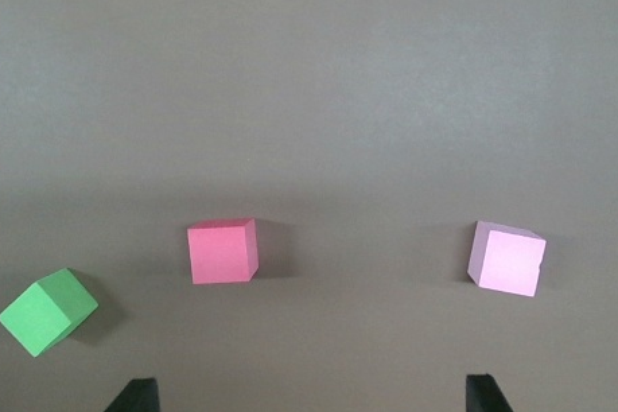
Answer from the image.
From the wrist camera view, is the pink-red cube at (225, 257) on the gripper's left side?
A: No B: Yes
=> B
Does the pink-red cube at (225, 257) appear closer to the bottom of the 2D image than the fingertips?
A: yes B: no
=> B
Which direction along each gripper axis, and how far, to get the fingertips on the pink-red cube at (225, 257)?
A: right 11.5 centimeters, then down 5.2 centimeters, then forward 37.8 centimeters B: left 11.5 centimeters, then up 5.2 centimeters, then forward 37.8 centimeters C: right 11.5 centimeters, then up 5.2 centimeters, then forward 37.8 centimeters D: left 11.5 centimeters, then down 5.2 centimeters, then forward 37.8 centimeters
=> D
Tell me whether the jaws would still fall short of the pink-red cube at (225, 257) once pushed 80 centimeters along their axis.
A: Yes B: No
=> B
